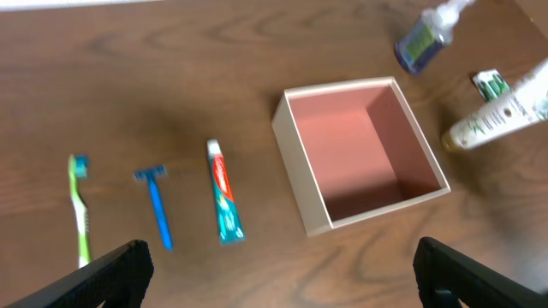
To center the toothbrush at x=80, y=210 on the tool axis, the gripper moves 255 mm left and 151 mm down.
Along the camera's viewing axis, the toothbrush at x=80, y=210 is 359 mm out.
